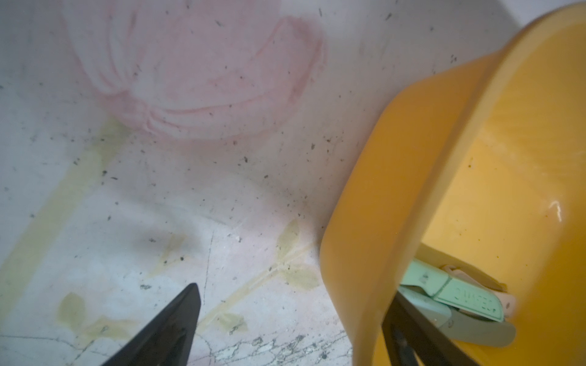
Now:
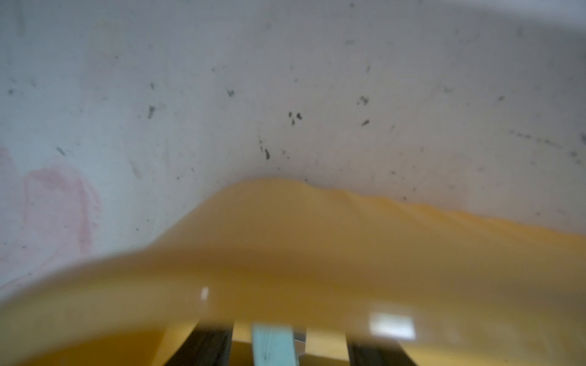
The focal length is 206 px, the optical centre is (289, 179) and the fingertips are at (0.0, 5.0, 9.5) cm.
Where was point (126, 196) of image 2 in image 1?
[345, 66]
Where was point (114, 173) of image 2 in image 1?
[346, 45]
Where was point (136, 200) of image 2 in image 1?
[350, 72]
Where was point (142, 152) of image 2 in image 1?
[371, 40]
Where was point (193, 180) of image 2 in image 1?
[391, 74]
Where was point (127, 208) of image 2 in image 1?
[341, 75]
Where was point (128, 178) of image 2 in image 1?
[354, 53]
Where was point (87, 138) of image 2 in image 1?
[342, 13]
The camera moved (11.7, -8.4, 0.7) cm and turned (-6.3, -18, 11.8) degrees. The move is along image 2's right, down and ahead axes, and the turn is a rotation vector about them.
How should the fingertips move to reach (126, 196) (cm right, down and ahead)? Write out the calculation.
In image 1: (345, 66)
Lens distortion: small
Corrected for the turn = (345, 66) rotated by (6.3, 18, -11.8) degrees = (397, -3)
Shift in x = 397 − 126 = 271 px
Pixels from centre = 397 − 289 = 108 px
Depth = (focal length × move right − pixels from centre × move ahead) / shift = (206 × 11.7 − 108 × 0.7) / 271 = (2410.2 − 75.6) / 271 = 2334.6 / 271 = 8.6 cm
Right of the camera = (x − centre x) × depth / focal length = (126 − 289) × 8.6 / 206 = -6.8 cm
Down from the camera = (y − centre y) × depth / focal length = (196 − 179) × 8.6 / 206 = 0.7 cm
From the fingertips = (right, down, depth) − fingertips = (-6.8, 0.7, 8.6) − (0.0, 5.0, 9.5) = (-6.8, -4.3, -0.9) cm
Would the fingertips close on that exact spot? no
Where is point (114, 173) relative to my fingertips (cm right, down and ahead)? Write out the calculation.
In image 1: (346, 45)
Lens distortion: small
Corrected for the turn = (346, 45) rotated by (6.3, 18, -11.8) degrees = (394, -31)
Shift in x = 394 − 114 = 280 px
Pixels from centre = 394 − 289 = 105 px
Depth = (focal length × move right − pixels from centre × move ahead) / shift = (206 × 11.7 − 105 × 0.7) / 280 = (2410.2 − 73.5) / 280 = 2336.7 / 280 = 8.3 cm
Right of the camera = (x − centre x) × depth / focal length = (114 − 289) × 8.3 / 206 = -7.1 cm
Down from the camera = (y − centre y) × depth / focal length = (173 − 179) × 8.3 / 206 = -0.2 cm
From the fingertips = (right, down, depth) − fingertips = (-7.1, -0.2, 8.3) − (0.0, 5.0, 9.5) = (-7.1, -5.2, -1.2) cm
Would the fingertips close on that exact spot? no
